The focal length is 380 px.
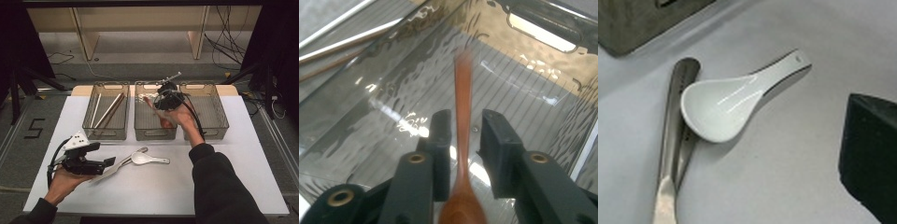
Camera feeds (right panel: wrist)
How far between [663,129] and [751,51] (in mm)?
107

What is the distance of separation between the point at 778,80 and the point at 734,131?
5.7 cm

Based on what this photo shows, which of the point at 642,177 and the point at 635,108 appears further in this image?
the point at 635,108

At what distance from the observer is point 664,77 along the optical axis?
26.6cm

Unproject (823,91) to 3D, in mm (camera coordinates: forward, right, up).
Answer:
(303, 55, 16)

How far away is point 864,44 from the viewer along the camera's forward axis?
35.3 cm

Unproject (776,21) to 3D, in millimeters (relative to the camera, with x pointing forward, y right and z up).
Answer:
(339, 24, 80)

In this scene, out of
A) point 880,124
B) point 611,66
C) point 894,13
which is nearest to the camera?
point 880,124

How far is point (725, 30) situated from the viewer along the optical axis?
31.4cm

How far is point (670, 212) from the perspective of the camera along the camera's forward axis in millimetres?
198

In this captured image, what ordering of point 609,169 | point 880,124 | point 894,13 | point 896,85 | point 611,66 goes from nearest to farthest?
point 880,124 → point 609,169 → point 611,66 → point 896,85 → point 894,13

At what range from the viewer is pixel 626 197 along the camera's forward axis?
0.208m

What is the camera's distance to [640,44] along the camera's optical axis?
0.891 feet

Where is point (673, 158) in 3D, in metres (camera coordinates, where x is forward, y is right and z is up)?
(0.222, -0.044, -0.028)

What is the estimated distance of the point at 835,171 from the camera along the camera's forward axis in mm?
262

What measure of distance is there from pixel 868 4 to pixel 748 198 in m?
0.254

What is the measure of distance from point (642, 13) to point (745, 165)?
0.122 m

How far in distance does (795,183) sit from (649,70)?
0.125 m

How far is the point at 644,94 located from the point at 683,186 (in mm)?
72

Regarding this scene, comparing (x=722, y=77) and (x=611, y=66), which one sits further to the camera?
(x=722, y=77)

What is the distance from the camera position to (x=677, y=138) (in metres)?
0.232

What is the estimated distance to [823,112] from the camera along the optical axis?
0.951ft

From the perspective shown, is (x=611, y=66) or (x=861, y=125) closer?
(x=861, y=125)
